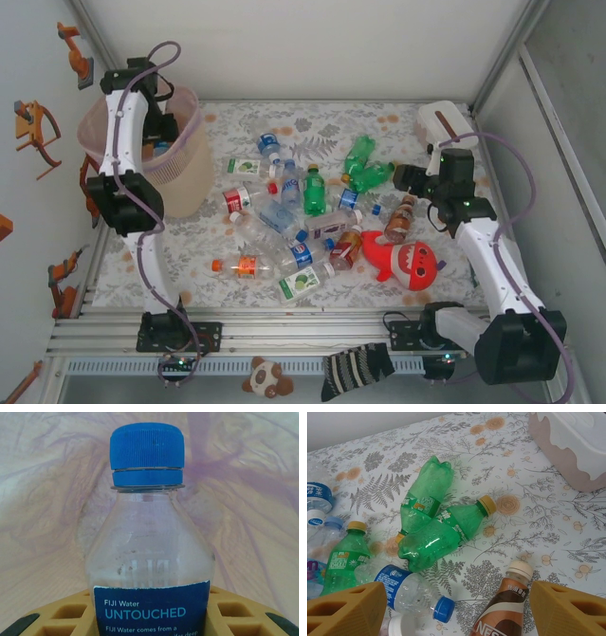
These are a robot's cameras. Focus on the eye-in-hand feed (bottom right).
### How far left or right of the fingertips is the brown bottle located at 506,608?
5.6cm right.

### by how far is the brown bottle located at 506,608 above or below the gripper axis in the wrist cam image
10.8cm down.

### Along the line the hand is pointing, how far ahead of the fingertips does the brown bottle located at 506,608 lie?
7.6cm.

